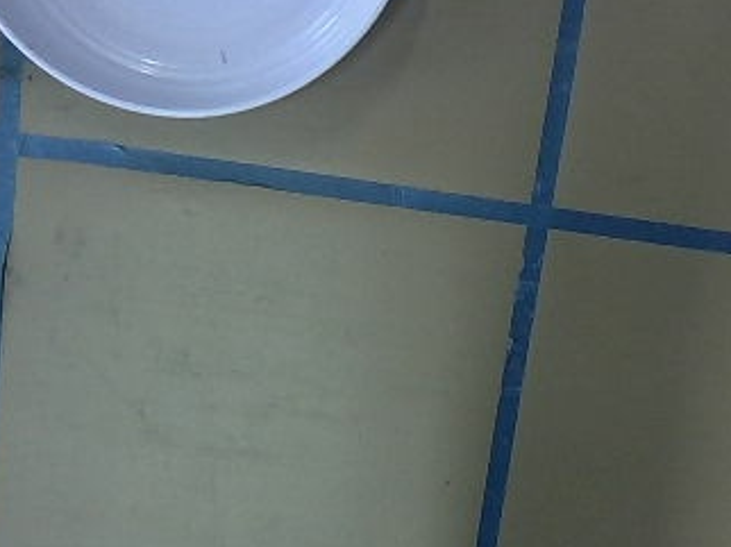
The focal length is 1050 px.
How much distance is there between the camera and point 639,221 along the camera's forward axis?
471mm

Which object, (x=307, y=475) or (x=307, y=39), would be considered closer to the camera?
(x=307, y=39)

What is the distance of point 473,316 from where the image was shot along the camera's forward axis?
0.480 m

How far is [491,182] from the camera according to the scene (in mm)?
472

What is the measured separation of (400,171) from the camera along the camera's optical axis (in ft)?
1.556

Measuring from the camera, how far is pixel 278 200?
479 mm

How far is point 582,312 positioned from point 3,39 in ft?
0.934

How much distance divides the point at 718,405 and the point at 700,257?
0.070 m

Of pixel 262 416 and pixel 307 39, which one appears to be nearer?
pixel 307 39

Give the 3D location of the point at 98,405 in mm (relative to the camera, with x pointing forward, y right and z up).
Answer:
(494, -124, -62)

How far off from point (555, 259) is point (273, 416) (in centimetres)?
14.9

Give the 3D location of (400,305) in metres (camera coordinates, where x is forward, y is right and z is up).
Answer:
(0.481, 0.016, -0.015)

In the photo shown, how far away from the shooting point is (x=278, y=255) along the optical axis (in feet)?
1.580

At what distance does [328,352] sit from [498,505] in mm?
108

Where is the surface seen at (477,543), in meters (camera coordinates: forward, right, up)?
(0.492, 0.053, -0.129)

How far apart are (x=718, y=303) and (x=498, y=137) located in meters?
0.126

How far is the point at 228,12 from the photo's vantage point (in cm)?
46.7

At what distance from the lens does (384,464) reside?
0.490 m

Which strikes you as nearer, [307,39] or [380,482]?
[307,39]

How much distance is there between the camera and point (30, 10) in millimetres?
460

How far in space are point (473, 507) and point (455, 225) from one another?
0.133 meters
